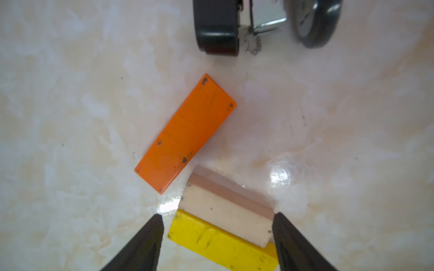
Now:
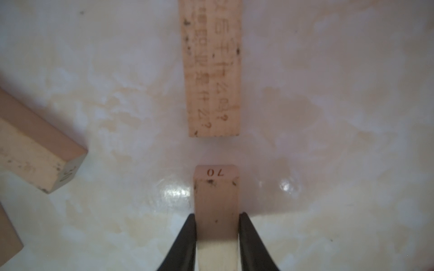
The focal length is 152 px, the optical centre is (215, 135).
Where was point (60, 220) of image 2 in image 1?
out of view
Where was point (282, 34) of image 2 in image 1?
out of view
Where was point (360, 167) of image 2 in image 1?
[42, 81]
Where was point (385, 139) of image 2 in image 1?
[41, 56]
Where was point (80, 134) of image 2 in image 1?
out of view
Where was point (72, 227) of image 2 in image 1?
out of view
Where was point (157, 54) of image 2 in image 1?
out of view
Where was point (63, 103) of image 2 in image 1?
out of view
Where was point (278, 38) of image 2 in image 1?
out of view
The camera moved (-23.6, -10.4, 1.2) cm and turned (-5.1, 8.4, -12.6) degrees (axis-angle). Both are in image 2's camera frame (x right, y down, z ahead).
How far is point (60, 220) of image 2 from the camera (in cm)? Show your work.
In image 1: out of view, so can't triangulate
Depth ≈ 10.6 cm
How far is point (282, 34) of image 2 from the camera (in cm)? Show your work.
In image 1: out of view, so can't triangulate
Depth ≈ 7.3 cm
